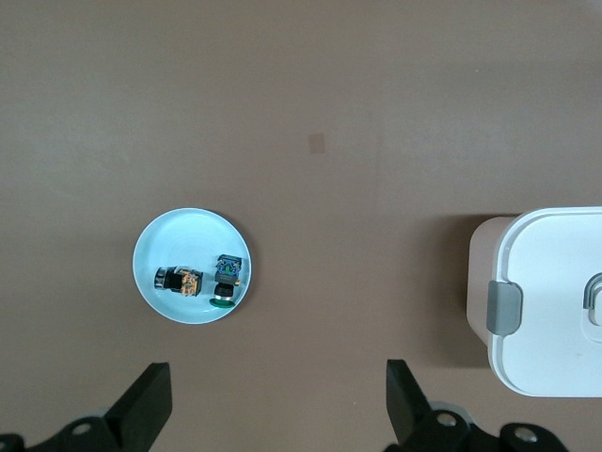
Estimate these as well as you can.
Operator: Quick one: pixel 277,282 nearer the lens than pixel 517,272? Yes or no?
Robot: No.
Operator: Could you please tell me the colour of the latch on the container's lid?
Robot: The latch is grey.
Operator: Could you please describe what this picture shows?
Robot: A light blue plate holding two small multicoloured components sits on a brownish surface, with a white lidded container to the right and black gripper fingers at the bottom edge.
Operator: Is the camera more than 40 inches away from the blue-green-black component near 227,275? Yes or no?
Robot: No.
Operator: distance between pixel 226,370 and the blue-green-black component near 227,275?
Robot: 6.8 inches.
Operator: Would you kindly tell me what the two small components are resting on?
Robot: On the round plate.
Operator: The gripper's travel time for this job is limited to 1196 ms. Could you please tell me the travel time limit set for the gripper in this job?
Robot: The travel time limit is 1196 ms.
